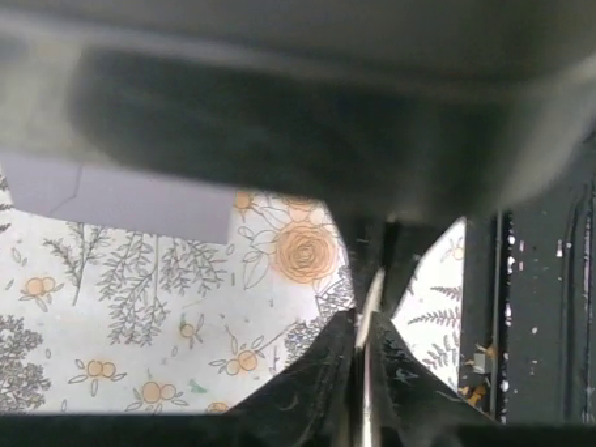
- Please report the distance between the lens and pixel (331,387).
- 3.5 inches
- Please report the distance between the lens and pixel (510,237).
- 14.8 inches
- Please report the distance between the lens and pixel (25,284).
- 14.1 inches
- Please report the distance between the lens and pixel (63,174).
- 14.2 inches
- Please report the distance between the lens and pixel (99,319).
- 14.1 inches
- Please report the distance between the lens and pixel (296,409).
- 3.2 inches
